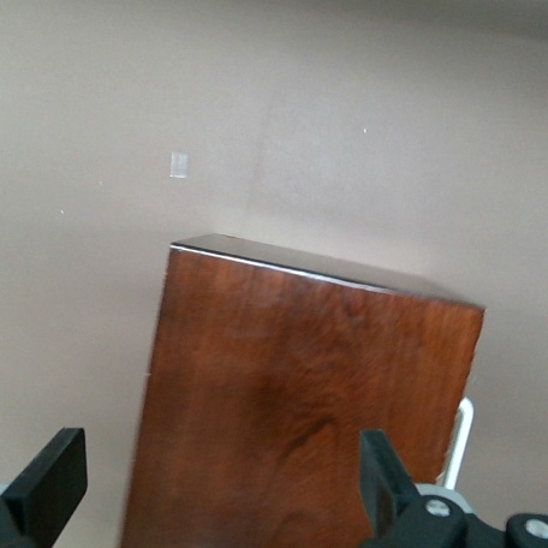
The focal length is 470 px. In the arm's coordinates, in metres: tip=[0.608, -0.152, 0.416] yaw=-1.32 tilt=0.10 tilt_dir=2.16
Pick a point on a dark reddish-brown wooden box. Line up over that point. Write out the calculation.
Dark reddish-brown wooden box: at (303, 410)
Where the gripper would land: (265, 309)
Offset right in the image ≈ 0.031 m
Offset up in the image ≈ -0.085 m
Image right, in the arm's axes = (cos(yaw), sin(yaw)) = (cos(-1.32), sin(-1.32)) = (0.248, -0.969)
Image up, in the arm's axes = (-sin(yaw), cos(yaw)) = (0.969, 0.248)
Move = offset right × image right + offset up × image up = 0.031 × (0.248, -0.969) + (-0.085) × (0.969, 0.248) = (-0.075, -0.051) m
Target = tip + move = (0.608, -0.152) + (-0.075, -0.051) = (0.533, -0.203) m
Distance to move = √((-0.075)² + (-0.051)²) = 0.091 m
Lined up before moving (within 0.02 m)? 0.091 ≥ 0.02, so no
